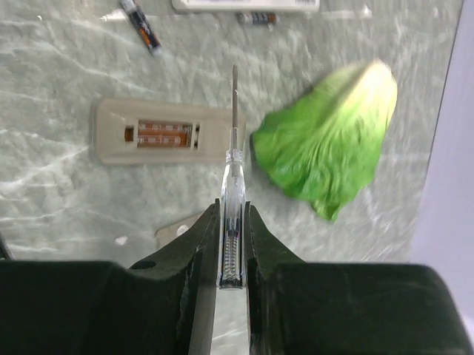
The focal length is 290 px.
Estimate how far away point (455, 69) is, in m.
0.565
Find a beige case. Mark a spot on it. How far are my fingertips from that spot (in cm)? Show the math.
Where the fingertips would meet: pixel (231, 212), depth ~ 14.9 cm
Beige case: pixel (111, 137), depth ~ 20.5 cm
Forward = object depth - fingertip depth = 20.5 - 14.9 = 5.6 cm
Right of the fingertips ~ -8.7 cm
Down from the fingertips ~ -4.6 cm
Straight-line distance = sqrt(forward**2 + right**2 + down**2) = sqrt(5.6**2 + (-8.7)**2 + (-4.6)**2) = 11.3 cm
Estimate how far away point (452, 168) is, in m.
0.627
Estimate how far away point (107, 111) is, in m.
0.202
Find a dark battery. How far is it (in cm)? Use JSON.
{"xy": [141, 26], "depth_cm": 20.7}
